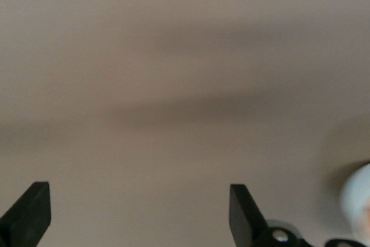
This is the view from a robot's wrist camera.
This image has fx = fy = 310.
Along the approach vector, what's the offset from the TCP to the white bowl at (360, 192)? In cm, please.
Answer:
20.2 cm
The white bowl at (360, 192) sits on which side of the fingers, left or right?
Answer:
Right
